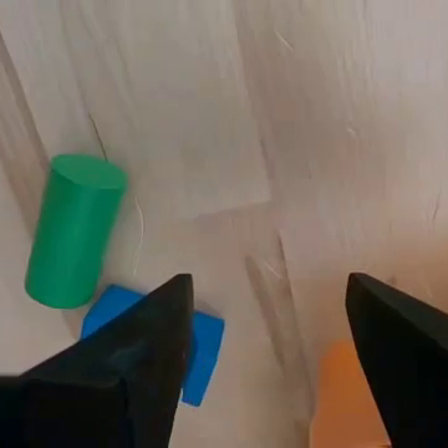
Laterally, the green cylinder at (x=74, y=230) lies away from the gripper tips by 74 millimeters to the left.
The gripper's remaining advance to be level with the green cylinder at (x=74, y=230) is 50 millimeters.
